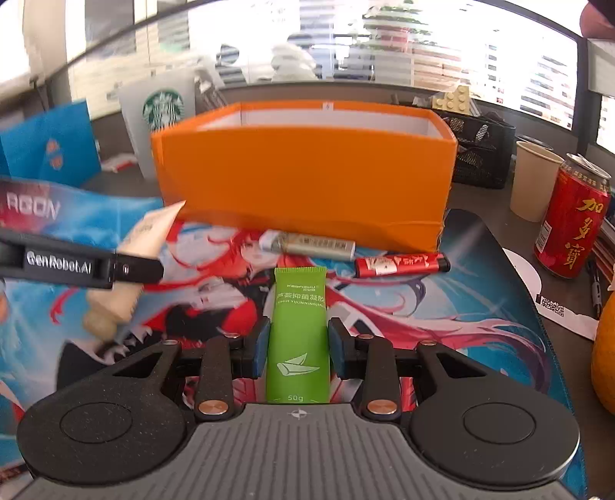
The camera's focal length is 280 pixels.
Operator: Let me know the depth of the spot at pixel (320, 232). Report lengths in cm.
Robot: roughly 25 centimetres
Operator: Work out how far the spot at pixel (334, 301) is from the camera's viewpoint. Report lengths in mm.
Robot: roughly 200 millimetres
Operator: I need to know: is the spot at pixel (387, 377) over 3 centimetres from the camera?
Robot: yep
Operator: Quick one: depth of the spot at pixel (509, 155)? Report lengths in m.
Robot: roughly 0.34 metres
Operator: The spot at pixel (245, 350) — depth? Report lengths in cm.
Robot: roughly 10 centimetres
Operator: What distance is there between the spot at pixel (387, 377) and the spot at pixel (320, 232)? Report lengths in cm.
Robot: roughly 19 centimetres
